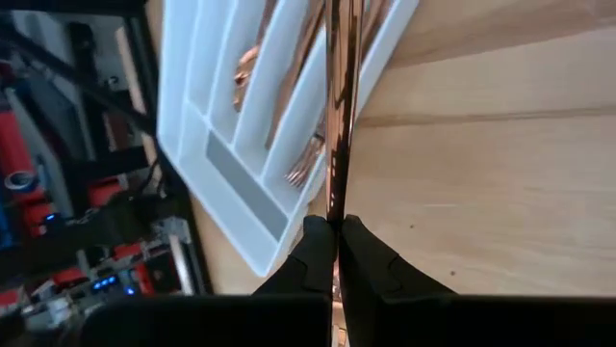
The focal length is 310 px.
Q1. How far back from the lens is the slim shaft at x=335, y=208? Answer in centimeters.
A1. That's 9.8 cm.

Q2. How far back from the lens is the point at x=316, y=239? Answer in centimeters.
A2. That's 8.2 cm.

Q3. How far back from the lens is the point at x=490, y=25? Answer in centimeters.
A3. That's 20.2 cm.

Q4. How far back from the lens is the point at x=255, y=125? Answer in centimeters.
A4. That's 36.5 cm.

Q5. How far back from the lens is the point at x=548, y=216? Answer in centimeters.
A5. That's 20.9 cm.

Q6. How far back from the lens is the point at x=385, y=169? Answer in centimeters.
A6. That's 28.9 cm.

